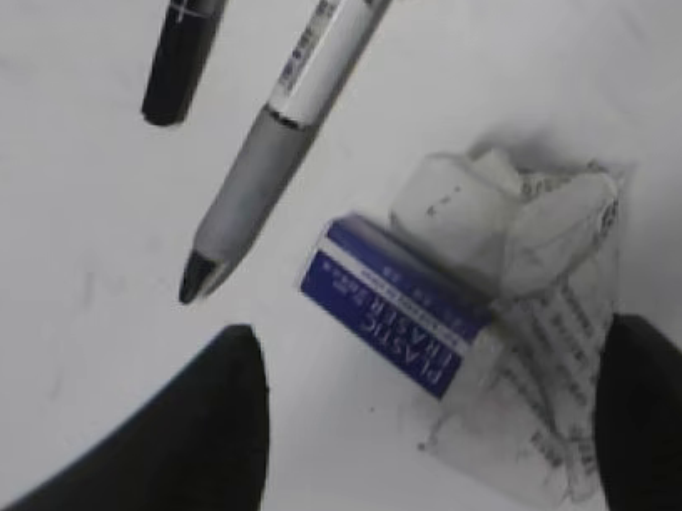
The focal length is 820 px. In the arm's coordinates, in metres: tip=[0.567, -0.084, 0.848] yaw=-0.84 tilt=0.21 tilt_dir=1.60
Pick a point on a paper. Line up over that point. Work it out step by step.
Paper: at (547, 279)
Going straight down, the gripper lands at: (476, 241)
Error right in the picture ~ 0.016 m
Error up in the picture ~ -0.002 m
Picture right, in the arm's axes = (cos(yaw), sin(yaw)) = (cos(-0.84), sin(-0.84)) = (0.667, -0.745)
Picture up, in the arm's axes = (-sin(yaw), cos(yaw)) = (0.745, 0.667)
Move = error right * picture right + error up * picture up = 0.016 * (0.667, -0.745) + (-0.002) * (0.745, 0.667) = (0.009, -0.013) m
Target = tip + move = (0.567, -0.084) + (0.009, -0.013) = (0.576, -0.097) m
Length of the move = sqrt(0.009**2 + (-0.013)**2) = 0.016 m
Already lined up (within 0.02 m)? 0.016 < 0.02, so yes
